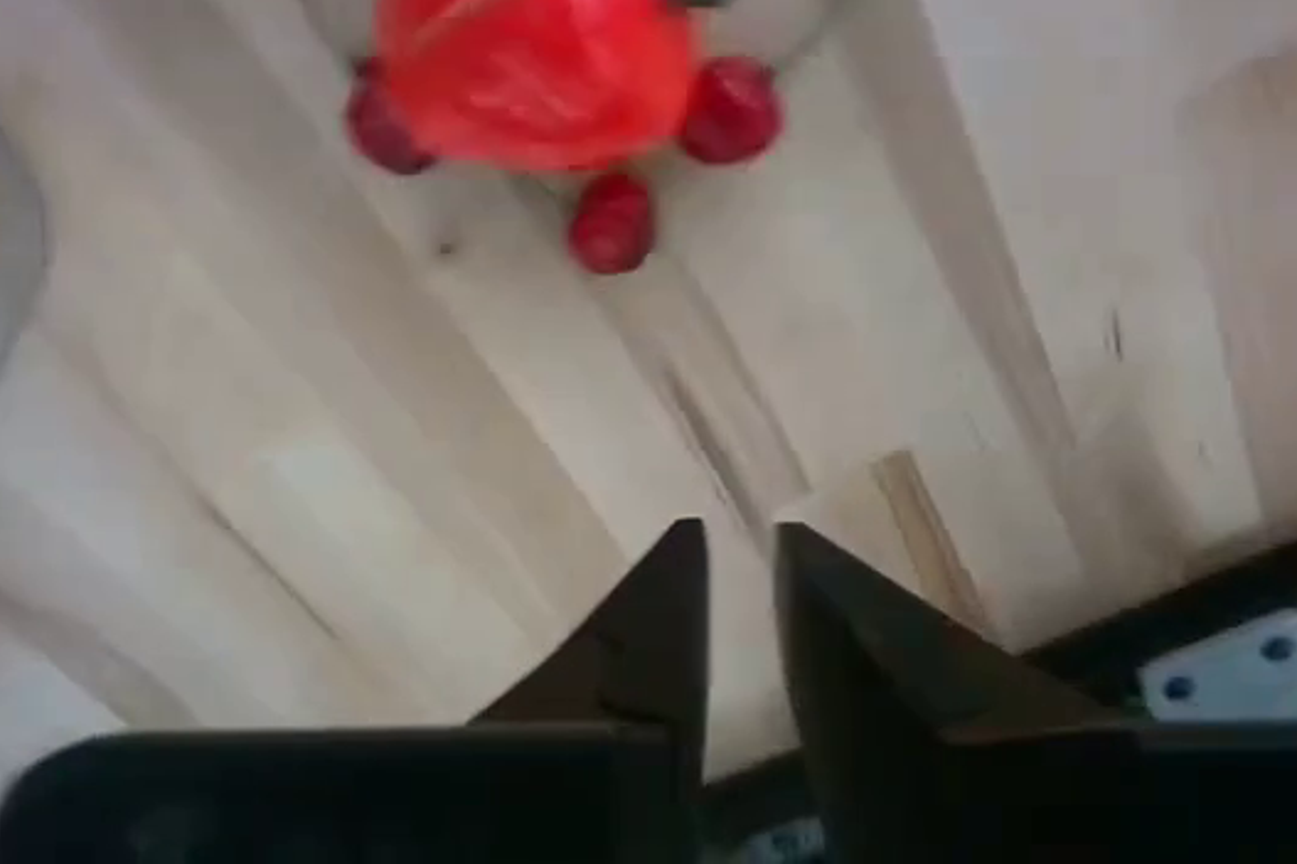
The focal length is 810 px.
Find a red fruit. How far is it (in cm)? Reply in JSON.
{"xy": [732, 121], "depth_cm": 16.8}
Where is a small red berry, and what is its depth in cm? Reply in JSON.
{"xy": [377, 134], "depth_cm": 16.9}
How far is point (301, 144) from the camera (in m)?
0.18
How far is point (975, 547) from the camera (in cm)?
24.7
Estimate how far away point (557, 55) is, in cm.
13.4
